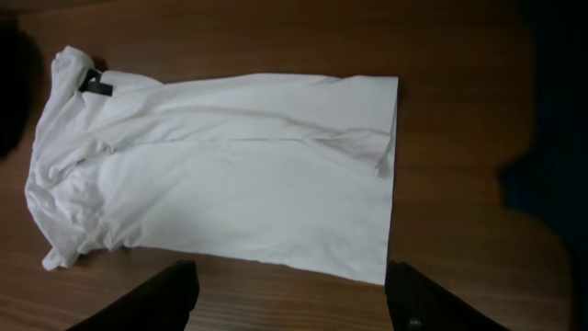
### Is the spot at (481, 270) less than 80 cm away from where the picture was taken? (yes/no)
yes

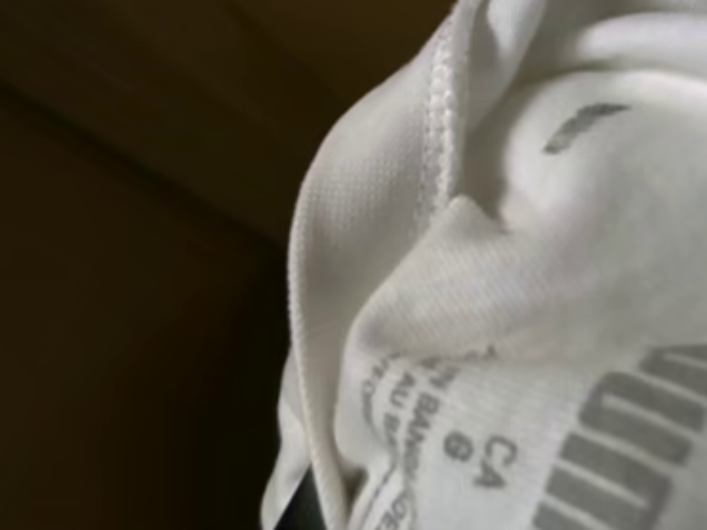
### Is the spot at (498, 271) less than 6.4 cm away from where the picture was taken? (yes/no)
no

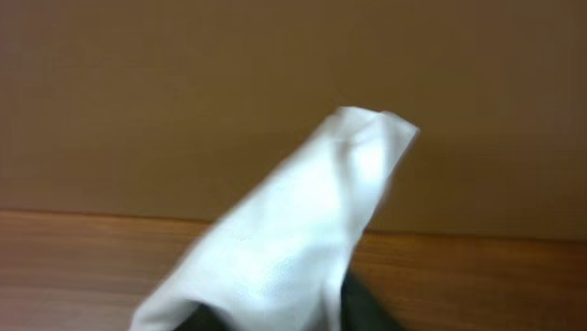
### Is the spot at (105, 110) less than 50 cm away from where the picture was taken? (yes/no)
yes

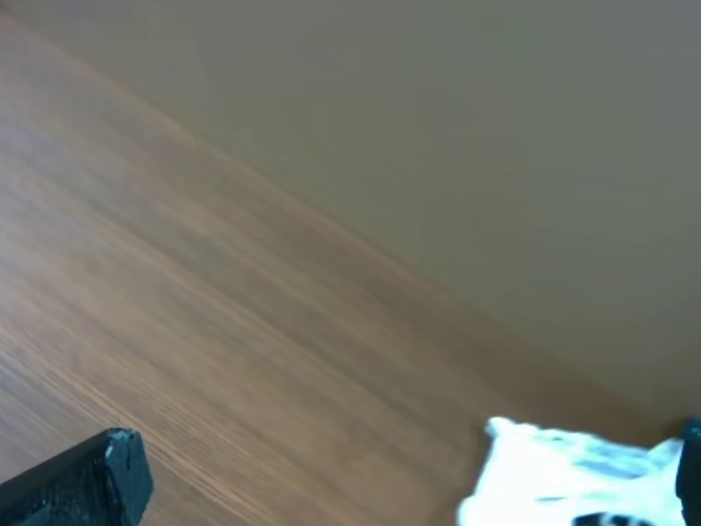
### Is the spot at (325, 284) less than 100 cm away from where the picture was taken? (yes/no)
yes

